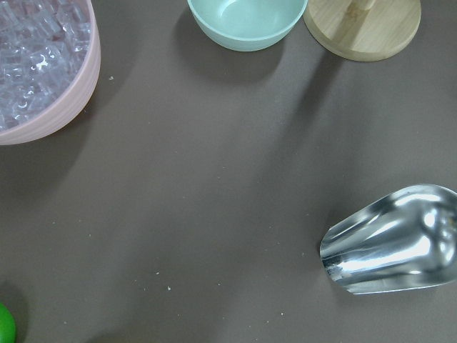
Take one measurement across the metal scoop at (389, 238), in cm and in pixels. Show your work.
Real size ≈ 9.3 cm
Edge pixels: (385, 197), (396, 290)
Size in pixels = √((396 - 385)² + (290 - 197)²) = 94 px
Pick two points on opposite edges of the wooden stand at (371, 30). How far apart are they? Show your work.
Real size ≈ 13.2 cm
Edge pixels: (309, 30), (416, 30)
Size in pixels = 416 - 309 = 107 px
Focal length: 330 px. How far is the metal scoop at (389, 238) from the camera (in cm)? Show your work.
Depth = focal length × real size / size in pixels = 330 × 9.3 / 94 = 32.6 cm
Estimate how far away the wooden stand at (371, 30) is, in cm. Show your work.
Depth = focal length × real size / size in pixels = 330 × 13.2 / 107 = 40.7 cm
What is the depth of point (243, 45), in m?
0.36
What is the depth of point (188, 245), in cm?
35.1
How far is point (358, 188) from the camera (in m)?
0.37
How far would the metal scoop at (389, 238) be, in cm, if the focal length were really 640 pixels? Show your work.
Depth = focal length × real size / size in pixels = 640 × 9.3 / 94 = 63.3 cm
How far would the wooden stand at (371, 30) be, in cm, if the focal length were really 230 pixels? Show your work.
Depth = focal length × real size / size in pixels = 230 × 13.2 / 107 = 28.4 cm
